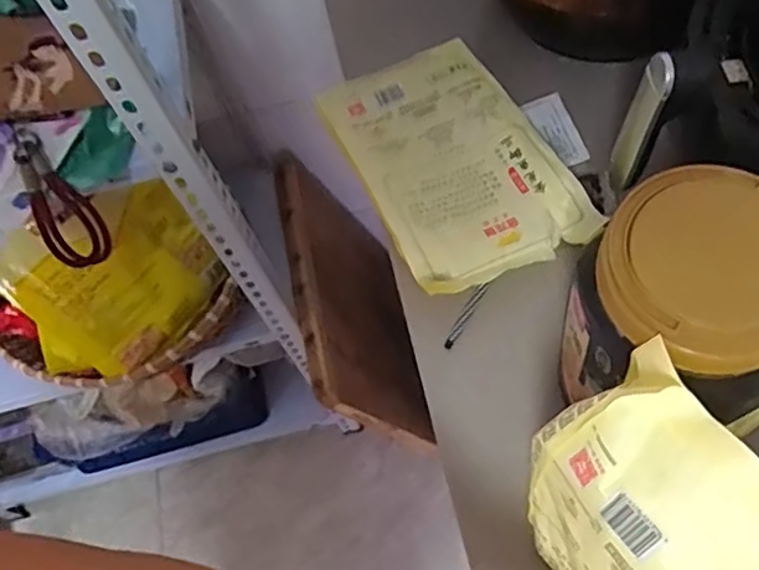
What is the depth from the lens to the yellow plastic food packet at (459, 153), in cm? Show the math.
Edges: (401, 61), (518, 270)
Actual span parallel to the image plane ~ 21.7 cm
Apparent span = sqrt((518 - 401)**2 + (270 - 61)**2) = 240 px
Focal length ~ 690 px
Distance = focal length * actual span / apparent span = 690 * 21.7 / 240 = 62.4 cm
